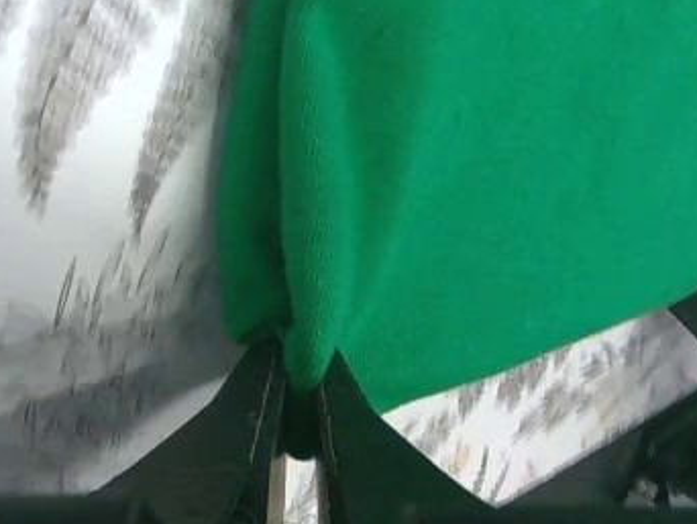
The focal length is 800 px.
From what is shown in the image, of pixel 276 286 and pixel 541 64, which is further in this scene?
pixel 541 64

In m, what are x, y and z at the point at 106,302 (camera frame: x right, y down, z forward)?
(-0.038, 0.006, 0.123)

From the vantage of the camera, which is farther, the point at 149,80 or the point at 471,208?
the point at 471,208

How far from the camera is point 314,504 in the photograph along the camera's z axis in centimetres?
20.2

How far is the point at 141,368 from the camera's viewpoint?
135mm

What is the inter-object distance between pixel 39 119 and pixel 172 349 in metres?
0.051

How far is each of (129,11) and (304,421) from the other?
0.072 meters

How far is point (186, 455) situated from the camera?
8.9 cm

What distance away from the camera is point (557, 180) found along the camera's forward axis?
0.193 m

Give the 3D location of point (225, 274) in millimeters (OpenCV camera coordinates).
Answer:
(-21, 2, 135)

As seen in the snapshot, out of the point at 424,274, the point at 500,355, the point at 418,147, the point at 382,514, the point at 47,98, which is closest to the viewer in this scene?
the point at 382,514

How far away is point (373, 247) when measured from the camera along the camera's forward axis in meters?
0.150

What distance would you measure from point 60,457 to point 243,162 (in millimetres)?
58

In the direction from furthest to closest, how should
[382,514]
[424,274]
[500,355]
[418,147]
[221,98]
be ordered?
[500,355] → [424,274] → [418,147] → [221,98] → [382,514]

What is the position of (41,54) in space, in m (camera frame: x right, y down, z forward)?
(-0.038, -0.026, 0.097)

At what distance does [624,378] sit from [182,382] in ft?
0.868

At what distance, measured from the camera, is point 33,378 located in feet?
0.389

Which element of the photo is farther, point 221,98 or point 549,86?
point 549,86

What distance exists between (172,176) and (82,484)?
5.7 cm

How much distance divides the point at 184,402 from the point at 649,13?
139 millimetres

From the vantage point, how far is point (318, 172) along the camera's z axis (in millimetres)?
131

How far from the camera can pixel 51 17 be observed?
0.096m

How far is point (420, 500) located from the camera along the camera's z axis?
77mm
